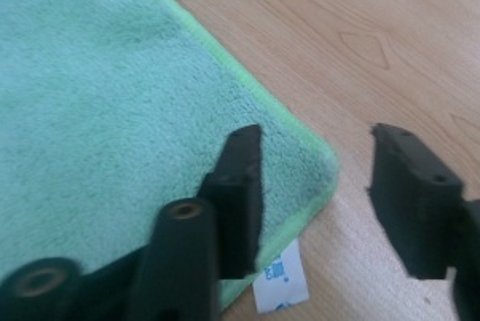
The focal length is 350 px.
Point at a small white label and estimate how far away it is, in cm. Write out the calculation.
Pixel: (283, 285)
Opposite edges: (254, 281), (303, 271)
Span in pixels = sqrt((303 - 254)^2 + (281 - 271)^2) = 50 px
True span ≈ 1.9 cm
Distance from the camera = focal length * true span / span in pixels = 350 * 1.9 / 50 = 13.3 cm
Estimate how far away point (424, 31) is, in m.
0.183
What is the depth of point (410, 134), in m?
0.095
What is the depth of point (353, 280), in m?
0.137
